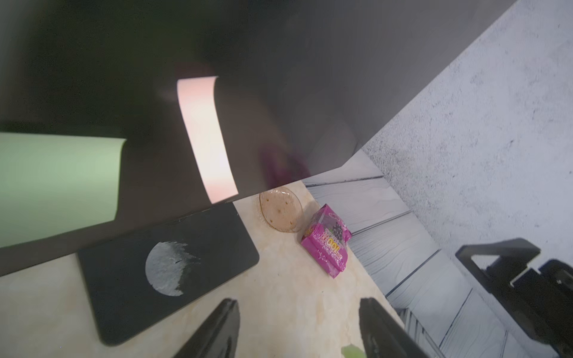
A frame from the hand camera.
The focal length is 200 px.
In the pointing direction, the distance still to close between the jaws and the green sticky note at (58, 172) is 3.0 centimetres.
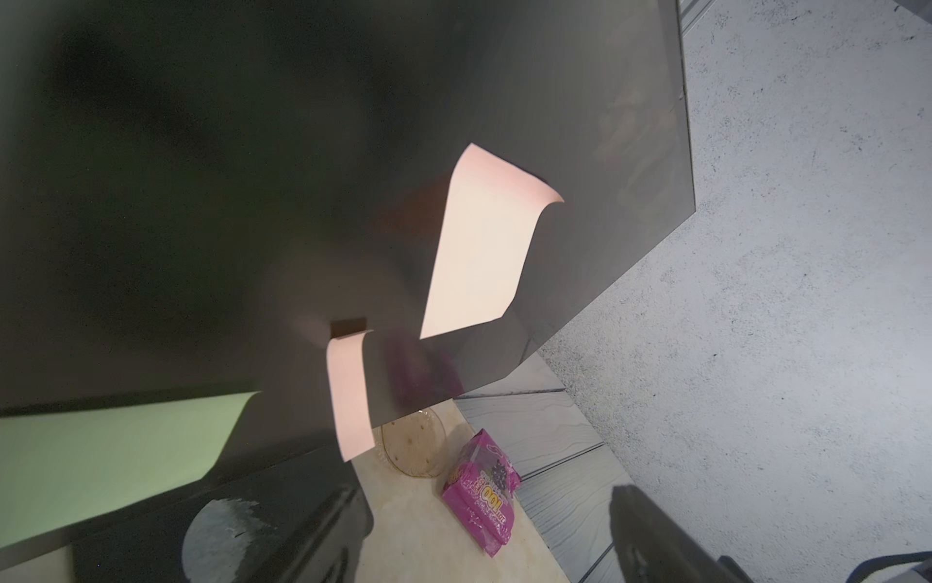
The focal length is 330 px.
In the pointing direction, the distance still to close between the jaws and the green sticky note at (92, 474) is 2.9 centimetres.
